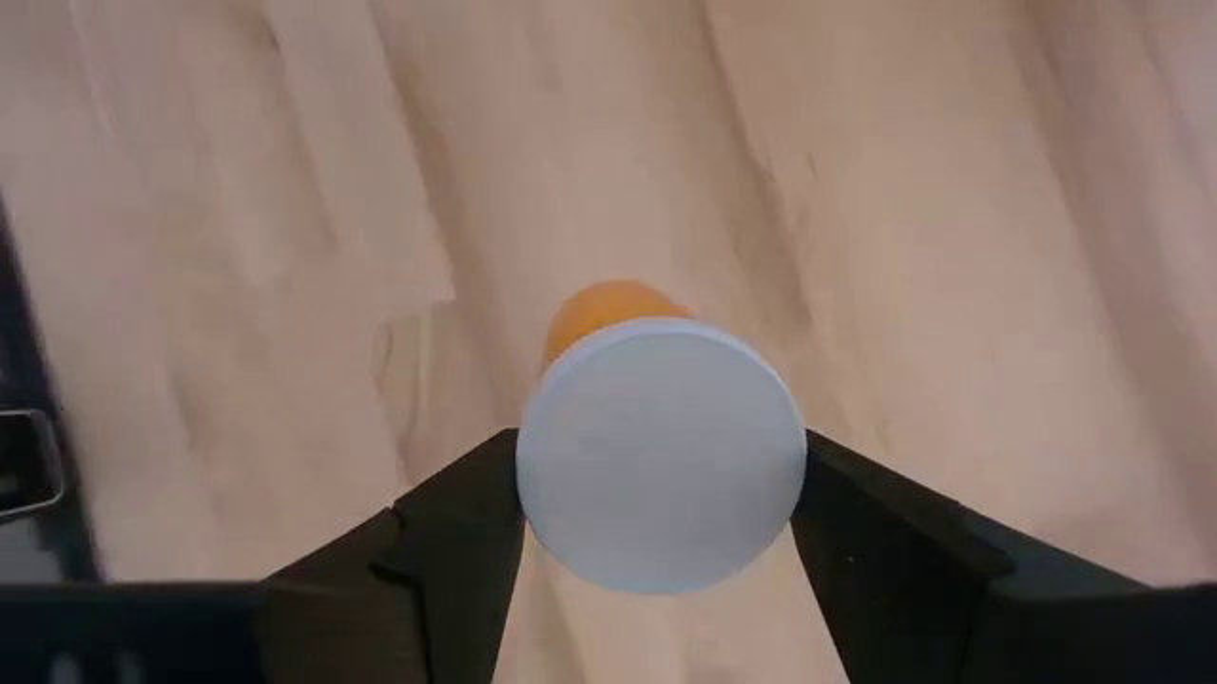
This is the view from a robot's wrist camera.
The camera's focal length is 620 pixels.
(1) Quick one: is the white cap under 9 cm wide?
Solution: Yes
